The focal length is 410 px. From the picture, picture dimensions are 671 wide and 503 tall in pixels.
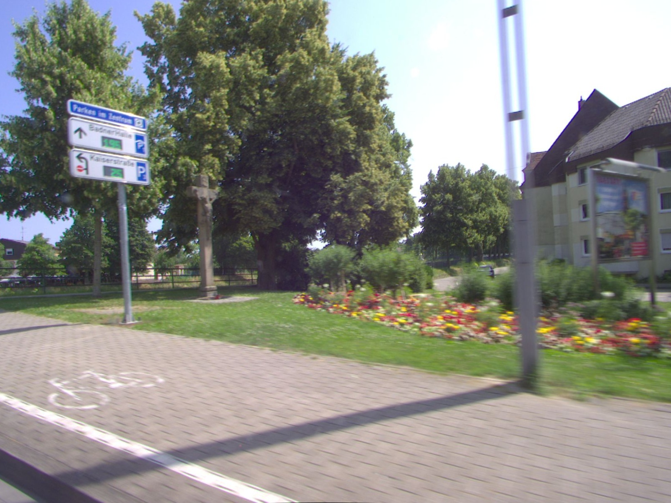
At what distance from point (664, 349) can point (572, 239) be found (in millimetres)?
34737

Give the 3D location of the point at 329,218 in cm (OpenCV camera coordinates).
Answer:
(-26, -138, 1816)

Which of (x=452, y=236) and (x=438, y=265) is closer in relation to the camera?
(x=452, y=236)

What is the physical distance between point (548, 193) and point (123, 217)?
1647 inches

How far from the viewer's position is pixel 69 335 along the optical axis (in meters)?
6.70

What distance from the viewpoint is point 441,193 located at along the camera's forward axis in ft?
178

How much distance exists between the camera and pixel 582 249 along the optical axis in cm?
3341

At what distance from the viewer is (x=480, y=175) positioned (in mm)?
64411

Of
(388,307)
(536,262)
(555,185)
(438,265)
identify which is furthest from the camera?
(438,265)

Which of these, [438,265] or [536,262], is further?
[438,265]

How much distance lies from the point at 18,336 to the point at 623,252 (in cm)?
1231

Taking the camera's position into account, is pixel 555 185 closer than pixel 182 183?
No

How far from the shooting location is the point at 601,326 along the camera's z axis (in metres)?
6.51

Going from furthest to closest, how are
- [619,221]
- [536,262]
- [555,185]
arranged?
[555,185], [619,221], [536,262]

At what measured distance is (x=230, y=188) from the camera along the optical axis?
61.5 feet

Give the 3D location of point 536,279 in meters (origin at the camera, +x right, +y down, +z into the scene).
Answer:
(1.91, 0.25, 3.98)

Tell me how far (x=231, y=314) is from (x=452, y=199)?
47.0 metres

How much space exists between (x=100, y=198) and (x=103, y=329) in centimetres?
531

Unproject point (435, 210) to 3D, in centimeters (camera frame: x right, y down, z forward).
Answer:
(1252, -491, 5222)

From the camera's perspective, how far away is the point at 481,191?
62.3 m

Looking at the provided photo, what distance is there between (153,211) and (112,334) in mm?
7707

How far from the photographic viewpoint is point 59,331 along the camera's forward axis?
7029mm

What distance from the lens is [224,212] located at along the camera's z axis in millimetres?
17636
